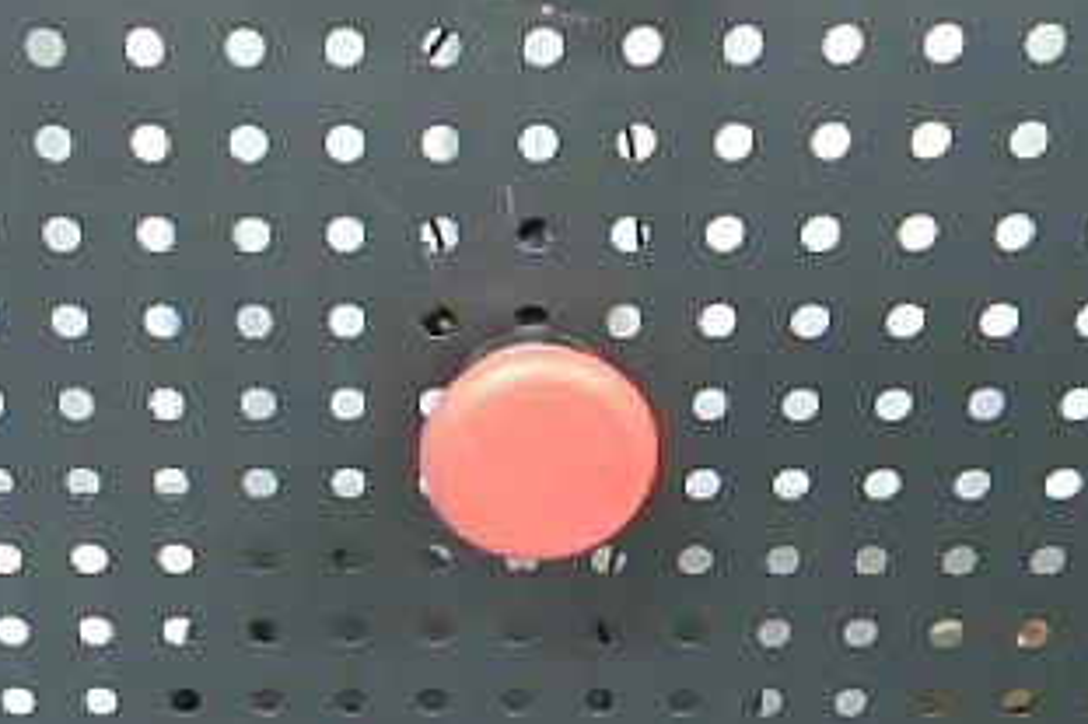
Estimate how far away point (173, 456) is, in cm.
30.6
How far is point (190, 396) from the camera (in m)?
0.300
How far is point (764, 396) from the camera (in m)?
0.298
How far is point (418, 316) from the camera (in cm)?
29.4
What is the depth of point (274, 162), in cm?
28.2
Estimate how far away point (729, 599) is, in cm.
31.6
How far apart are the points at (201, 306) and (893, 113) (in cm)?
11.8
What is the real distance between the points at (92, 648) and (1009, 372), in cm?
17.2
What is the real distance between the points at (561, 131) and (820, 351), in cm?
6.0
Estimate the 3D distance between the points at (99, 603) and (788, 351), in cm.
13.2
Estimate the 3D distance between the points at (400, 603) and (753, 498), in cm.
6.7
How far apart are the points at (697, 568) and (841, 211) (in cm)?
7.1
